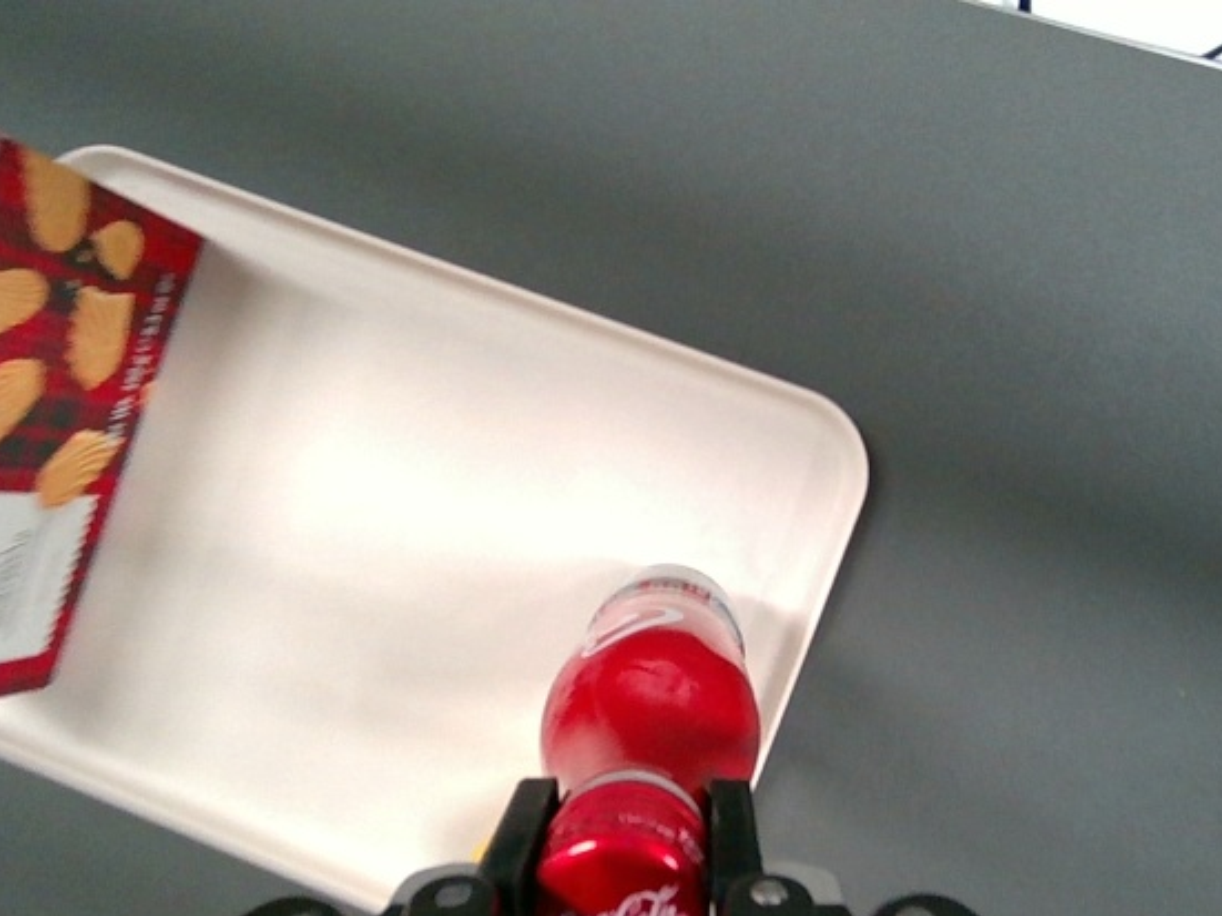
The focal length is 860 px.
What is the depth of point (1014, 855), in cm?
34.9
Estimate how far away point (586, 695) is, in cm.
17.7
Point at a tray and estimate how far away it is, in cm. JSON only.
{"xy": [402, 466], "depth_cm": 36.9}
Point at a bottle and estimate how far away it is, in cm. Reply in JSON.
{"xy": [653, 710], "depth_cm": 17.0}
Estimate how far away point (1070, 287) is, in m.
0.347
